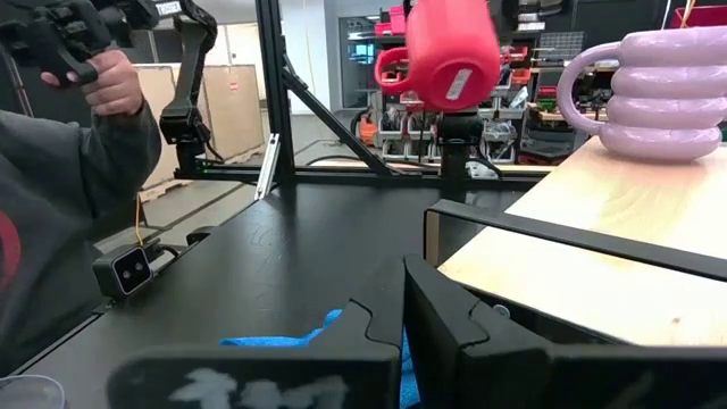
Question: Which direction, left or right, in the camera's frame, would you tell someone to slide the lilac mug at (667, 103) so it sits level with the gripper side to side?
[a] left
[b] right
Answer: a

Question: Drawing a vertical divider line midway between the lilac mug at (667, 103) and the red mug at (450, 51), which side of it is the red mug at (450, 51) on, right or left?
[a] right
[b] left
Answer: b

